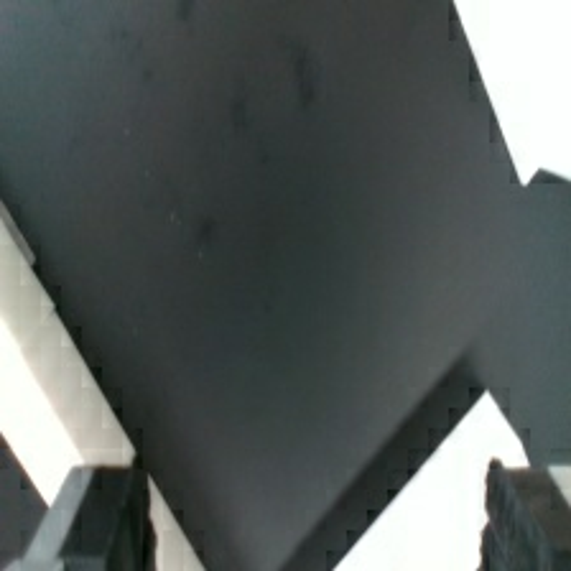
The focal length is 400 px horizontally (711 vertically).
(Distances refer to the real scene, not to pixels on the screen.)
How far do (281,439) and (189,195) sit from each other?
8.3 centimetres

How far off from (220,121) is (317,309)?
0.068 metres

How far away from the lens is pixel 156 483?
0.686ft

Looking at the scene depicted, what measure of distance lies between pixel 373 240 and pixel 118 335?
0.411 feet

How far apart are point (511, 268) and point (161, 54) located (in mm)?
173

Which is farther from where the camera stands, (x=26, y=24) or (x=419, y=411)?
(x=419, y=411)

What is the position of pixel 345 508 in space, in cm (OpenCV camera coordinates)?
(3.0, 6.9, 21.6)

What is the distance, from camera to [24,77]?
173 millimetres

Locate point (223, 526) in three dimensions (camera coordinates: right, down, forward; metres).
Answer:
(-0.035, 0.074, 0.215)

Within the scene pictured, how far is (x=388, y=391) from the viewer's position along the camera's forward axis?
20.6 centimetres

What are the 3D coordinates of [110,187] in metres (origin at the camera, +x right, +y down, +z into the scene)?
(-0.081, -0.024, 0.182)

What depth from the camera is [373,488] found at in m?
0.215

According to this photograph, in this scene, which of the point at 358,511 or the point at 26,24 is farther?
the point at 358,511

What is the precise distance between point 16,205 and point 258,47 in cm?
11.6

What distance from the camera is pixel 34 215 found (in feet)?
0.602

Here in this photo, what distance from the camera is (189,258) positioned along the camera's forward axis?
190 millimetres

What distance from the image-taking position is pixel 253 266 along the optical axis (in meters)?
0.192

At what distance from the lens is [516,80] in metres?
0.174

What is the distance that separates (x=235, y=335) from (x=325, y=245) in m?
0.050

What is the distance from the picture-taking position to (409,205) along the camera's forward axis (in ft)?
0.623

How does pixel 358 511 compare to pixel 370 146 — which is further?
pixel 358 511
